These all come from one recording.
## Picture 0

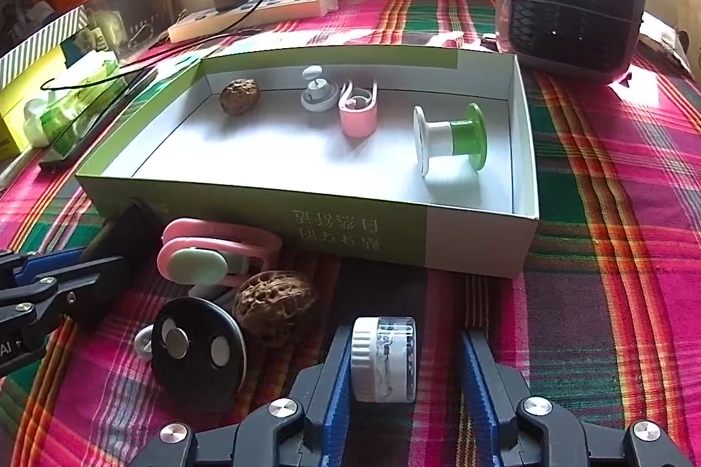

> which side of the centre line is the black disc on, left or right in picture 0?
Left.
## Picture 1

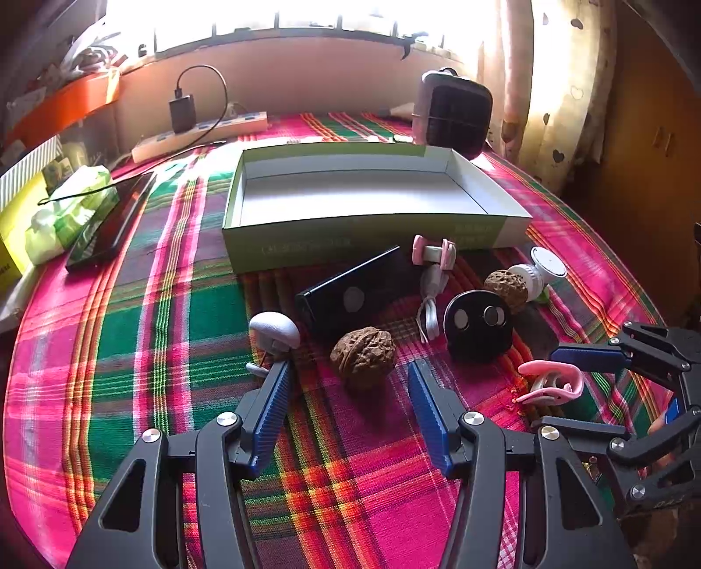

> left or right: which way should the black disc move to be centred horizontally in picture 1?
Left.
